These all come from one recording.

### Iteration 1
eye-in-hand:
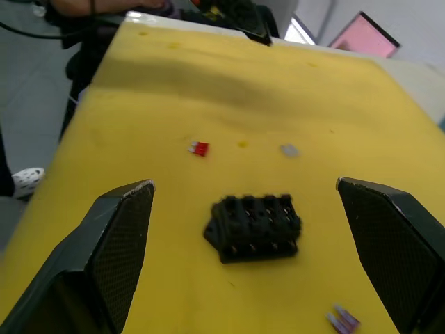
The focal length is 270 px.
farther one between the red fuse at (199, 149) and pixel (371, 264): The red fuse at (199, 149)
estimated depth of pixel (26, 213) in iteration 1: 197 mm
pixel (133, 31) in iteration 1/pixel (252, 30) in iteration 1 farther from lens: Pixel (133, 31) in iteration 1

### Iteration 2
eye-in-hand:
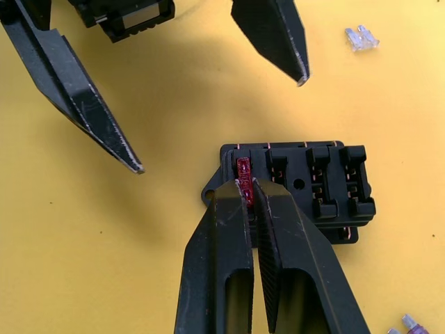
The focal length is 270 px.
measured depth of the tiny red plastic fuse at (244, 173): 120 mm

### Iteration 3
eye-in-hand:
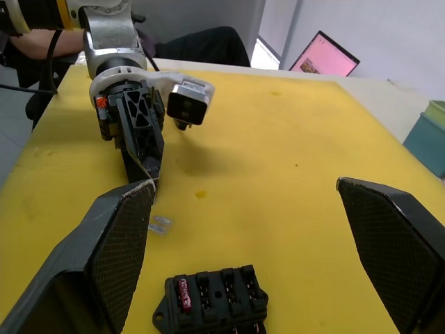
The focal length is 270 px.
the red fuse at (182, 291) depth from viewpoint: 171 mm
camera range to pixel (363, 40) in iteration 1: 993 mm

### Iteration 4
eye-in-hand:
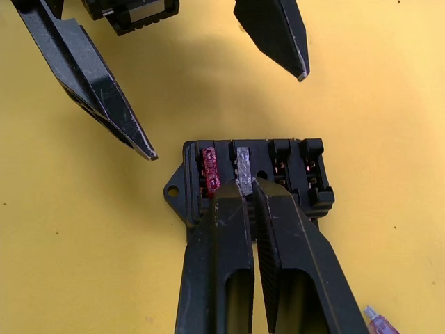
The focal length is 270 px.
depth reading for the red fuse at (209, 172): 119 mm
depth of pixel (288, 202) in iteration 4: 78 mm
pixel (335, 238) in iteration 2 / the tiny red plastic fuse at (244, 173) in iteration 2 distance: 53 mm
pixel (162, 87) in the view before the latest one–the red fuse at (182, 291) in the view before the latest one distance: 189 mm
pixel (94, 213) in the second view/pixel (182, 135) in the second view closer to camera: Pixel (94, 213) in the second view
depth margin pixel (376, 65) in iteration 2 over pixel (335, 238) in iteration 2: 48 mm
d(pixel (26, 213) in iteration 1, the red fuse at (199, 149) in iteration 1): 154 mm
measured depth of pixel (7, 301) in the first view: 157 mm
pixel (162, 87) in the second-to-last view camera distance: 271 mm
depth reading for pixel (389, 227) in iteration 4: 146 mm
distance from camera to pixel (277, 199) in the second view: 80 mm
